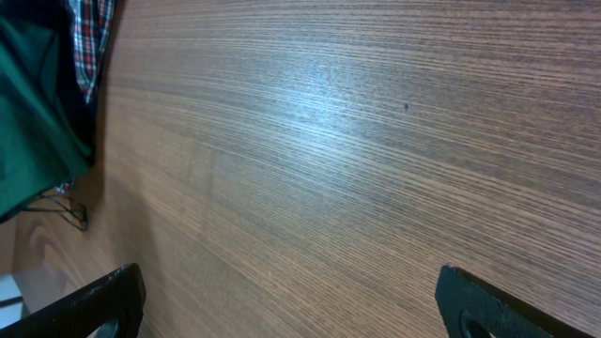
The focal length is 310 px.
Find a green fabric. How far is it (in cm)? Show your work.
Position in the image: (44, 154)
Opposite edges: (45, 28), (45, 189)
Apparent span = 189 - 28 = 161 px
True span ≈ 23.9 cm
Depth = focal length × true span / apparent span = 310 × 23.9 / 161 = 46.0 cm
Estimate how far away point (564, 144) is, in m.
0.157
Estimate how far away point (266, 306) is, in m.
0.272
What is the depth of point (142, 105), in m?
0.400
